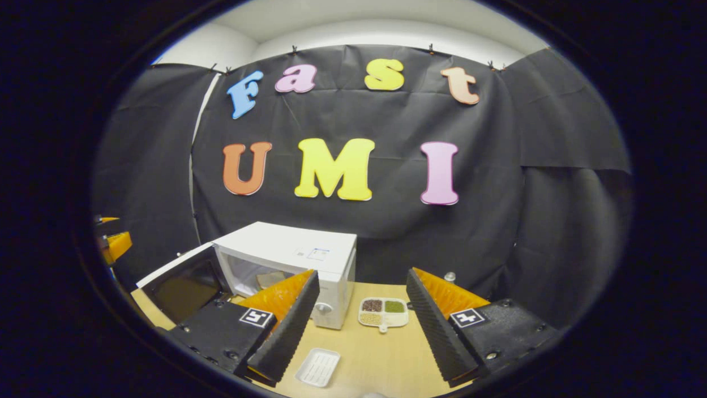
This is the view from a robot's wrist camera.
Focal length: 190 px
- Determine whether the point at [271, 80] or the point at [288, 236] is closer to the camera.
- the point at [288, 236]
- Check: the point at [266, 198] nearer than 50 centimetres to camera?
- no
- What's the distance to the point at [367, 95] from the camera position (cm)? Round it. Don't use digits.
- seventy-two centimetres
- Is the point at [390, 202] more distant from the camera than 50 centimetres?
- yes
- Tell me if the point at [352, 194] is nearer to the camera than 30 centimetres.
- no
